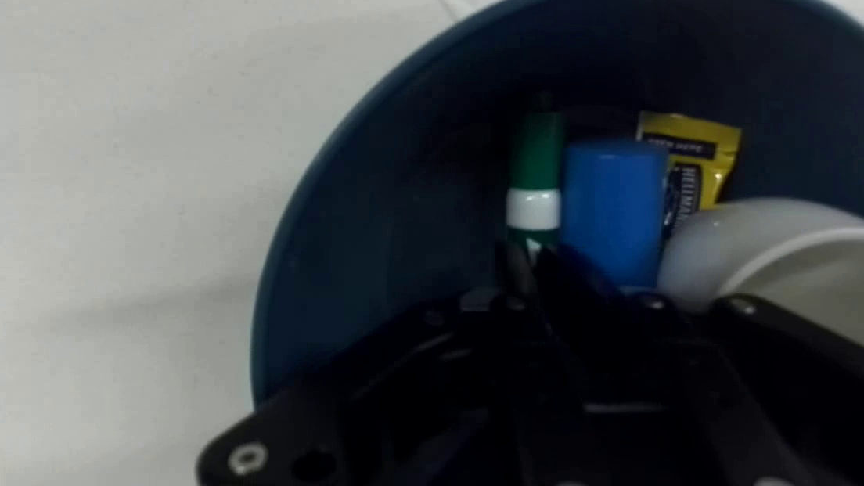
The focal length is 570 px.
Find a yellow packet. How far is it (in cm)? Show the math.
Location: (701, 140)
Opposite edges: (668, 227), (692, 118)
Size in the image = sqrt((692 - 668)^2 + (227 - 118)^2) = 112 px
Physical size: about 3.2 cm
Distance = focal length * physical size / size in the image = 570 * 3.2 / 112 = 16.3 cm
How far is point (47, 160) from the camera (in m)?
0.17
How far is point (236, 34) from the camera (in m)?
0.16
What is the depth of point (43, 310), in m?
0.18
